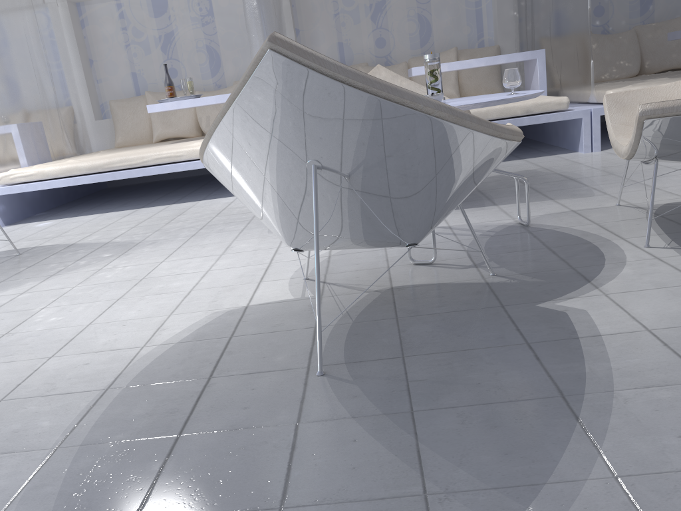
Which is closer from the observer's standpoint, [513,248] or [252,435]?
[252,435]

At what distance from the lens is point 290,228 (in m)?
1.60

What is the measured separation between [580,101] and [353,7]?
2719 millimetres

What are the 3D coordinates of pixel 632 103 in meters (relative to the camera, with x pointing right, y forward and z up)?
(1.21, 2.45, 0.63)

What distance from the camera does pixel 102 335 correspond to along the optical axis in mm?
1839

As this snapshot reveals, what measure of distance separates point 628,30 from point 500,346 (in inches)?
216

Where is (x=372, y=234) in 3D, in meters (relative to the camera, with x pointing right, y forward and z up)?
(0.08, 1.53, 0.05)

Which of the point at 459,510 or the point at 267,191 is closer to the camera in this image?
the point at 459,510

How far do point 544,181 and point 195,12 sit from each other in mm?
4333

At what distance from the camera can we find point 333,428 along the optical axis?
3.75 feet

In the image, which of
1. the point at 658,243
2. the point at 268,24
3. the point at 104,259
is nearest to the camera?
the point at 658,243

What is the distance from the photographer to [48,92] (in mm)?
5453

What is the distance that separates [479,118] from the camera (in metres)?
1.35

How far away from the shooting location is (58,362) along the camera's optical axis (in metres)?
1.67

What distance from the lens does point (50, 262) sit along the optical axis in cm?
299

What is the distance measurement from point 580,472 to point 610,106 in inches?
77.5

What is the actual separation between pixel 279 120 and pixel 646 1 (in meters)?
5.99

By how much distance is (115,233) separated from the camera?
3538 millimetres

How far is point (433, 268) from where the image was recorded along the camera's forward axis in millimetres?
2038

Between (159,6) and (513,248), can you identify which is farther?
(159,6)

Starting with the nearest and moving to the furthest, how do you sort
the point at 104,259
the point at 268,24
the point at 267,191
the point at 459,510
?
the point at 459,510, the point at 267,191, the point at 104,259, the point at 268,24

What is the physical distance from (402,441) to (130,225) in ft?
10.2

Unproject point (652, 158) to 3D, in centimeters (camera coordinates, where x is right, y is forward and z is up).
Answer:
(105, 198, 32)
